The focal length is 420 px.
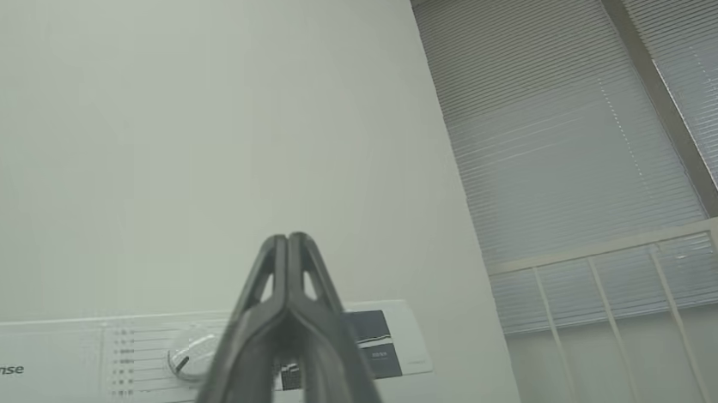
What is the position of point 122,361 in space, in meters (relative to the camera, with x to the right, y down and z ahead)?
(-0.251, 0.171, 0.411)

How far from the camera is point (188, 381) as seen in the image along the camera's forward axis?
1.410 feet

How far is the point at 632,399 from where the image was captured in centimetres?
170.7

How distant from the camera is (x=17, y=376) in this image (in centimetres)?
36.1

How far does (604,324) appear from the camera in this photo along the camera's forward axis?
180.3 cm

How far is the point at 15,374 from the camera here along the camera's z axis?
1.187ft

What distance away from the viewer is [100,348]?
40.7cm

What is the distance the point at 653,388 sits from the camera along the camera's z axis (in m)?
1.713

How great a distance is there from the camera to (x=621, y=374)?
1.745 metres

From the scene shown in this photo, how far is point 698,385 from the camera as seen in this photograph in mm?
1697
